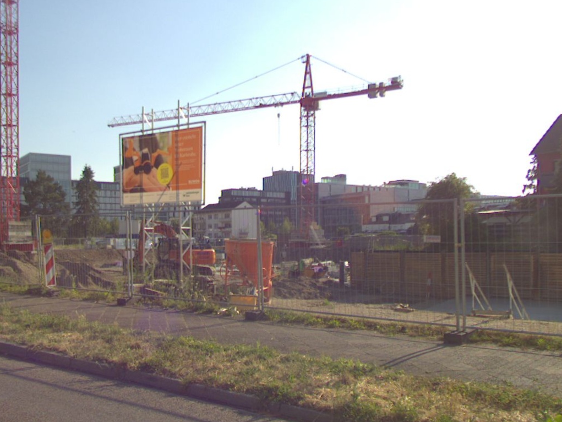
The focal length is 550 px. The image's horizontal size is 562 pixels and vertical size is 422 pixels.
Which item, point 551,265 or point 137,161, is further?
point 551,265

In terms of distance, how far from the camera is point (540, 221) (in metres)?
45.3

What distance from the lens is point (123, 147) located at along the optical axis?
15.5 m

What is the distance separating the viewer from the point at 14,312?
9.89 meters

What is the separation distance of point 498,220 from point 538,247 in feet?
31.8

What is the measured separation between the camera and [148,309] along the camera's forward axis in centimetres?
1077

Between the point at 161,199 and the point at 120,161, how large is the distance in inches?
76.9

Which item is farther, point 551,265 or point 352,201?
point 551,265

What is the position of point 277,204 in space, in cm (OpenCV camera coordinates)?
(-10, -11, 965)

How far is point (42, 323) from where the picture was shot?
8.68m

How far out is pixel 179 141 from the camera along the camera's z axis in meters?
14.6

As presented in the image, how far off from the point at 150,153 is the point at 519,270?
107 feet

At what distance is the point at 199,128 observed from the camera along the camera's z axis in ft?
46.8

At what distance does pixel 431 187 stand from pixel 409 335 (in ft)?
126

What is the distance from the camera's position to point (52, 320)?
8.70m

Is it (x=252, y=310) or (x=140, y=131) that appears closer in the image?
(x=252, y=310)

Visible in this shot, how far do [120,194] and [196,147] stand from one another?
9.71ft

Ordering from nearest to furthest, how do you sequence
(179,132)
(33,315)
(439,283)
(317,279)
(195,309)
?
(33,315) → (195,309) → (179,132) → (439,283) → (317,279)

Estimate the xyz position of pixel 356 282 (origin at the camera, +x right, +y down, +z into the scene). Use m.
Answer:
(6.09, 5.73, 46.58)

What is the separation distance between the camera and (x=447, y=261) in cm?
4263

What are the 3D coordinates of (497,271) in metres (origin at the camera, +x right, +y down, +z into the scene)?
(14.86, 4.20, 40.93)

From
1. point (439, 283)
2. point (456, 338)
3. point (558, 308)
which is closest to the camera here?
point (456, 338)

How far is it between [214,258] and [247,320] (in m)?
34.2
